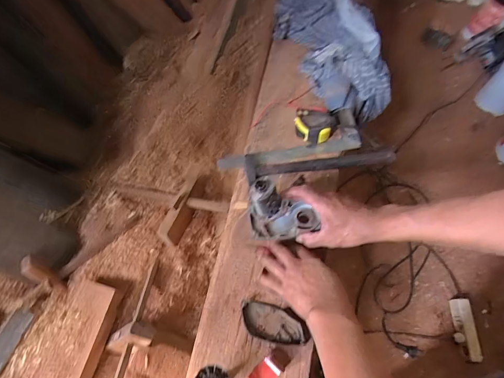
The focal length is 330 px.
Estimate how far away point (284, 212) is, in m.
0.541
